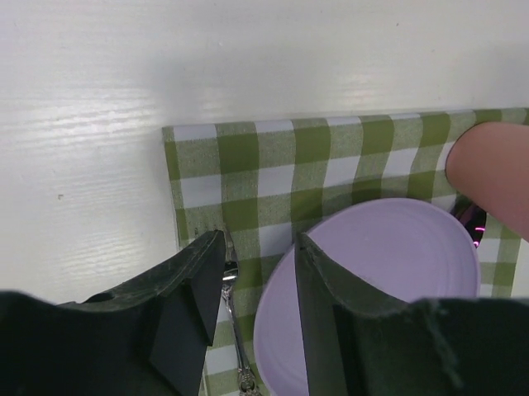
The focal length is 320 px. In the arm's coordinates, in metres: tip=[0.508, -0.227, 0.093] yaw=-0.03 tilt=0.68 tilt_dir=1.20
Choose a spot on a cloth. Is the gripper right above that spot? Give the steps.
Cloth: at (269, 179)
Going straight down, the gripper lands at: (234, 198)
Error right in the image ≈ 0.024 m
Error up in the image ≈ 0.013 m
Image right, in the arm's axes = (cos(yaw), sin(yaw)) = (cos(-0.03), sin(-0.03)) = (1.000, -0.030)
Image up, in the arm's axes = (-sin(yaw), cos(yaw)) = (0.030, 1.000)
Move = error right × image right + error up × image up = 0.024 × (1.000, -0.030) + 0.013 × (0.030, 1.000) = (0.024, 0.012) m
New position = tip + move = (0.508, -0.227) + (0.024, 0.012) = (0.532, -0.215) m
Length of the move = √(0.024² + 0.012²) = 0.027 m
Lined up (within 0.02 m)? 0.027 ≥ 0.02, so no
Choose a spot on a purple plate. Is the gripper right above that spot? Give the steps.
Purple plate: at (401, 243)
Going straight down, the gripper lands at: (234, 198)
Error right in the image ≈ 0.136 m
Error up in the image ≈ -0.047 m
Image right, in the arm's axes = (cos(yaw), sin(yaw)) = (cos(-0.03), sin(-0.03)) = (1.000, -0.030)
Image up, in the arm's axes = (-sin(yaw), cos(yaw)) = (0.030, 1.000)
Move = error right × image right + error up × image up = 0.136 × (1.000, -0.030) + (-0.047) × (0.030, 1.000) = (0.135, -0.051) m
New position = tip + move = (0.508, -0.227) + (0.135, -0.051) = (0.643, -0.278) m
Length of the move = √(0.135² + (-0.051)²) = 0.144 m
Lined up (within 0.02 m)? 0.144 ≥ 0.02, so no
